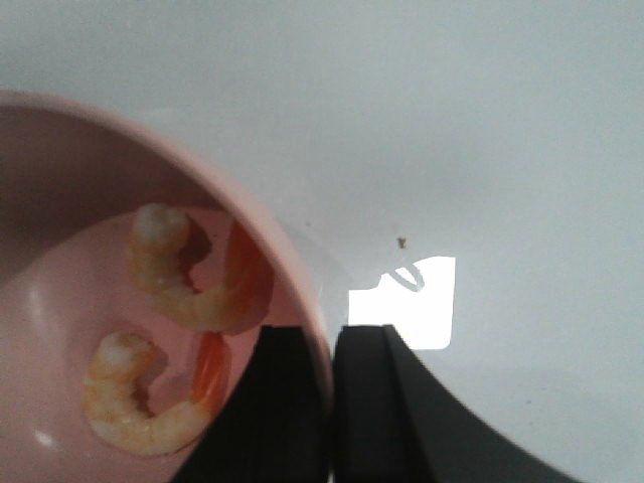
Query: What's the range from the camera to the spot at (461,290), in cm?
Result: 17.8 centimetres
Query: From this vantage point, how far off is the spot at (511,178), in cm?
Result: 17.0 centimetres
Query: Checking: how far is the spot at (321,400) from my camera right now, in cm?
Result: 8.4 centimetres
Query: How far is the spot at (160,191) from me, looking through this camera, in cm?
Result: 15.4 centimetres
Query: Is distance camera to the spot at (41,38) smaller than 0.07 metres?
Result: No
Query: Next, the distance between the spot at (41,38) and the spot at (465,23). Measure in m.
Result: 0.131 metres
